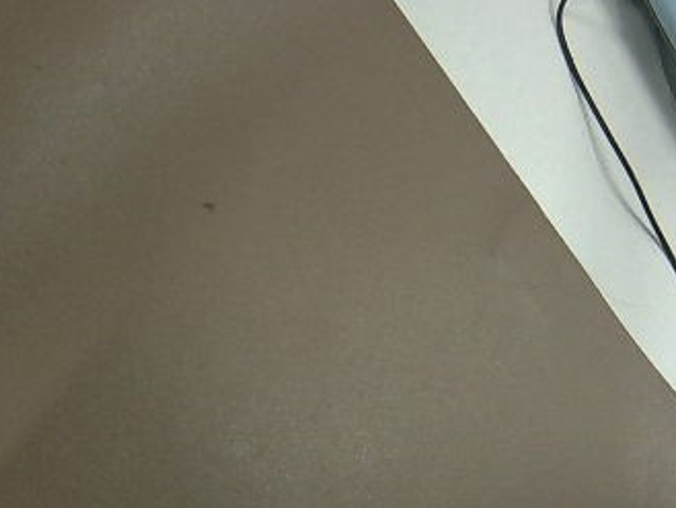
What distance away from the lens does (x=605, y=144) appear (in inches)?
22.70

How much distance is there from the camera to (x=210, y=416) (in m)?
0.27

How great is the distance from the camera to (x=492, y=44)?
53.8 centimetres

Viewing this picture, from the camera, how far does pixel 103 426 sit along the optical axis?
0.25 m

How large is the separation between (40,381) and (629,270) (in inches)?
16.07

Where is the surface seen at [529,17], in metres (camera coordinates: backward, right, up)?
(-0.561, 0.109, 0.136)

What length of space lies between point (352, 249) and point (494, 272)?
6.3cm

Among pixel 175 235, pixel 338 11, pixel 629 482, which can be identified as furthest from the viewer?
pixel 629 482

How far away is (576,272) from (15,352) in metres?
0.22

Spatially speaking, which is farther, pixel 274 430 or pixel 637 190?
pixel 637 190

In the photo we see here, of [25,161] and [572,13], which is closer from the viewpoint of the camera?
[25,161]

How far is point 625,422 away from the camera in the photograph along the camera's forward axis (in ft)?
1.21

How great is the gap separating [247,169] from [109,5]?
0.06 meters

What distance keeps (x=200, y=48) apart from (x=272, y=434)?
11.9 cm

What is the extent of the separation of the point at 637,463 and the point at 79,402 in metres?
0.22

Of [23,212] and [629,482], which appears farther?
[629,482]

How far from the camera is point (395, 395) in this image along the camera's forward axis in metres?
0.31

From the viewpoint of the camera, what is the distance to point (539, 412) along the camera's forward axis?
0.34 metres

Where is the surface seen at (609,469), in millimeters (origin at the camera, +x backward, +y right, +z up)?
(-358, 100, -80)

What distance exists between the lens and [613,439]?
36.3cm

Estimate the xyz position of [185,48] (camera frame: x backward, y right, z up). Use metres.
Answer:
(-0.289, -0.046, 0.062)

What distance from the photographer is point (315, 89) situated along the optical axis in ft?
1.04

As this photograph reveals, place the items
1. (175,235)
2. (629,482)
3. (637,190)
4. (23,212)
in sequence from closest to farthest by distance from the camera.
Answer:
(23,212) < (175,235) < (629,482) < (637,190)
